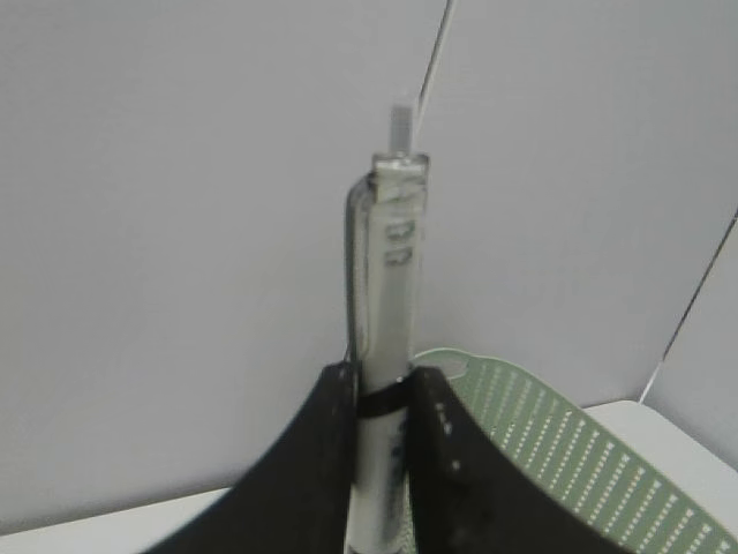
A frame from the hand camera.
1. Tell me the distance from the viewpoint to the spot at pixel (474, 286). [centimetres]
Around 40.9 centimetres.
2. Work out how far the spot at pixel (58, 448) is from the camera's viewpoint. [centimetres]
Around 30.5 centimetres.
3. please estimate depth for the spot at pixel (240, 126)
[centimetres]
Around 27.5 centimetres.
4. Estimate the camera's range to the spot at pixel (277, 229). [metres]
Around 0.311 metres.
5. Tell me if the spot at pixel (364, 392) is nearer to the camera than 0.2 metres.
Yes.
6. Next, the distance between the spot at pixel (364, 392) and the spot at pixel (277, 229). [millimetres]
Around 213 millimetres.
